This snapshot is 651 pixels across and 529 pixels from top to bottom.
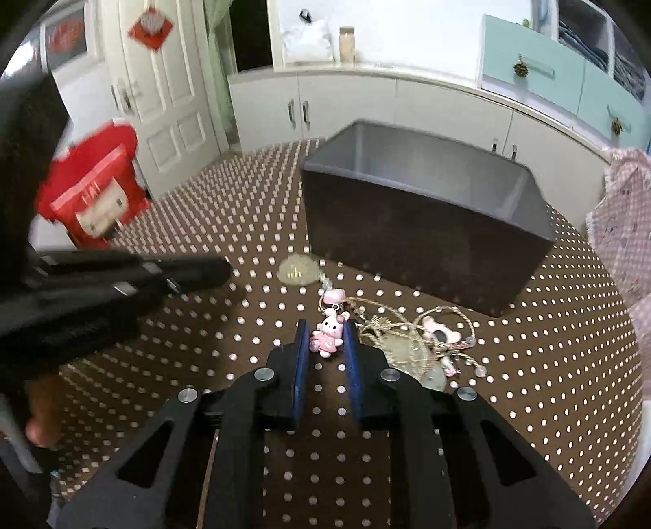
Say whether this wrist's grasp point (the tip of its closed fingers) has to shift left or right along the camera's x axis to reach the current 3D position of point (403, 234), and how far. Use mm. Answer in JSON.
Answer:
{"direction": "right", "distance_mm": 39}

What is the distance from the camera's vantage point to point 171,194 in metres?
0.250

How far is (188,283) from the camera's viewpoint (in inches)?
4.33

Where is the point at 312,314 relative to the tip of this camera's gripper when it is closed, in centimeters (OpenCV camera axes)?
(-0.8, -0.9, 1.3)

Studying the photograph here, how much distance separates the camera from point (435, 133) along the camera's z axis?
66.3 cm

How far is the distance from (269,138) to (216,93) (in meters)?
1.245

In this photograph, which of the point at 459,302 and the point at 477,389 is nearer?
the point at 477,389

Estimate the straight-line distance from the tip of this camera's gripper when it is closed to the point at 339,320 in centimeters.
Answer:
1.2

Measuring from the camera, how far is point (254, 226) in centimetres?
19.7

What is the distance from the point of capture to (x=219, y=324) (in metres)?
0.140

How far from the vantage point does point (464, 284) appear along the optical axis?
0.126 metres

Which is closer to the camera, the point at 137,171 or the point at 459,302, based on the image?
the point at 459,302

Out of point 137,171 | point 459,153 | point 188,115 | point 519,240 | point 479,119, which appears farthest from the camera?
point 188,115

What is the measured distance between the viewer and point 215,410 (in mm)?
63

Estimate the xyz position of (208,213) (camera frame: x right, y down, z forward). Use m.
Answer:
(-0.107, -0.049, 0.214)

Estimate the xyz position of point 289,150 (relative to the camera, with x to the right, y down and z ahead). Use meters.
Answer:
(-0.044, -0.146, 0.293)

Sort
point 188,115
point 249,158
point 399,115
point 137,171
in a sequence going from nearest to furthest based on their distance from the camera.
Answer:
1. point 249,158
2. point 399,115
3. point 137,171
4. point 188,115

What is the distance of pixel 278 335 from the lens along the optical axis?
0.440 feet

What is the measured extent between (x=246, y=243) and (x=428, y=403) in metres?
0.162

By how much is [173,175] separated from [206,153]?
39.3 centimetres

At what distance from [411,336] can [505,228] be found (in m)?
0.072

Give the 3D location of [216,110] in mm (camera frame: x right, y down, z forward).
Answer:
(-909, -1309, 1692)

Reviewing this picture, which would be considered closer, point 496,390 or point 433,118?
point 496,390

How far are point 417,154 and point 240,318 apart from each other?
143 millimetres

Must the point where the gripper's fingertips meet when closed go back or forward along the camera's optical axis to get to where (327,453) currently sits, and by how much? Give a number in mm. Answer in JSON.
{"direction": "back", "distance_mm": 37}

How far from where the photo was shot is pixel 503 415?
0.091 m

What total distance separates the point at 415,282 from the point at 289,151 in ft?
0.758
